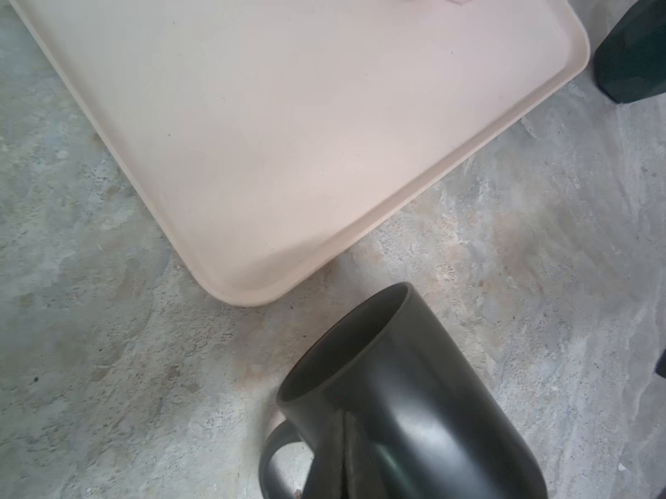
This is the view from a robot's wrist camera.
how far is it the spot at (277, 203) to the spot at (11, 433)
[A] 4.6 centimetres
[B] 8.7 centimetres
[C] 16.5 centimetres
[C] 16.5 centimetres
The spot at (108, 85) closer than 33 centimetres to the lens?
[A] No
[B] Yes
[B] Yes
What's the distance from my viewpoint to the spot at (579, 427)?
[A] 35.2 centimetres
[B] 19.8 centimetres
[B] 19.8 centimetres
